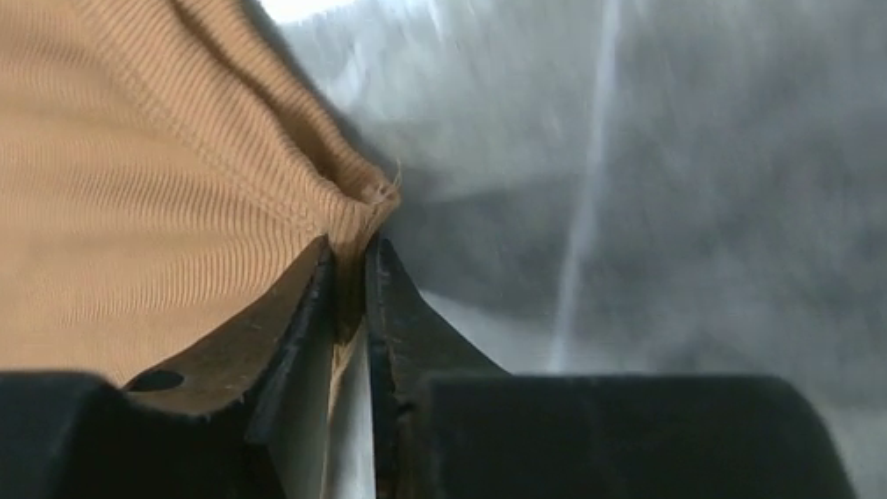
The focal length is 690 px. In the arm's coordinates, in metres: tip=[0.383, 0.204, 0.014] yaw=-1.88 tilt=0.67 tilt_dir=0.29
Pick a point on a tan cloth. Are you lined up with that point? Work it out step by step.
Tan cloth: pixel (67, 160)
Where the gripper would land if lowered vertically: (351, 255)
Error right in the picture ≈ -0.080 m
Error up in the picture ≈ 0.011 m
Picture right, in the arm's axes = (cos(yaw), sin(yaw)) = (cos(-1.88), sin(-1.88)) = (-0.304, -0.953)
Picture up, in the arm's axes = (-sin(yaw), cos(yaw)) = (0.953, -0.304)
Move = error right × picture right + error up × picture up = -0.080 × (-0.304, -0.953) + 0.011 × (0.953, -0.304) = (0.035, 0.073) m
Goal = tip + move = (0.383, 0.204) + (0.035, 0.073) = (0.418, 0.277) m
Length of the move = √(0.035² + 0.073²) = 0.081 m
Lined up (within 0.02 m)? 0.081 ≥ 0.02, so no
